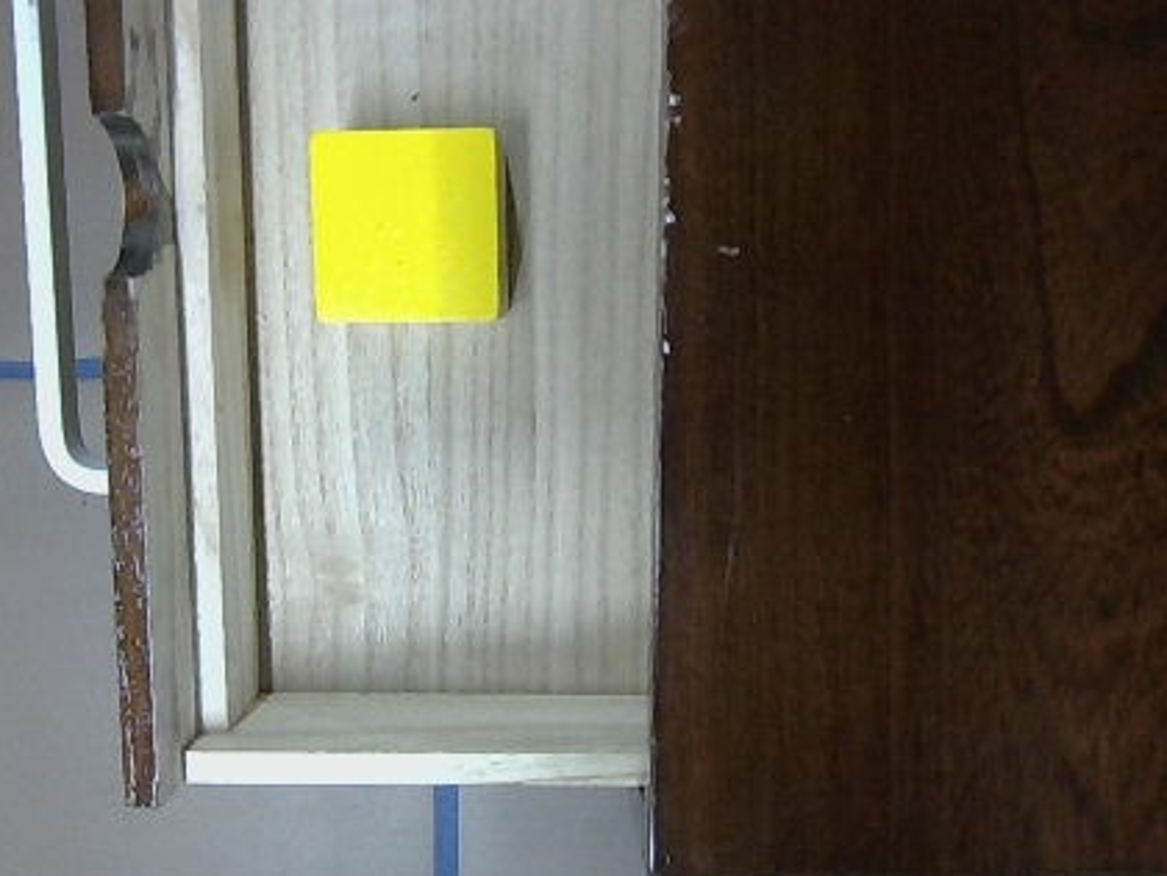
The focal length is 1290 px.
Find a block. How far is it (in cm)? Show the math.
Position in the image: (407, 201)
Opposite edges: (311, 228), (503, 223)
Span in pixels = √((503 − 311)² + (228 − 223)²) = 192 px
True span ≈ 5.0 cm
Distance = focal length × true span / span in pixels = 1290 × 5.0 / 192 = 33.6 cm
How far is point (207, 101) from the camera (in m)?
0.348
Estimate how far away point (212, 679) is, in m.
0.370
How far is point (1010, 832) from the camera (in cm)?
32.1
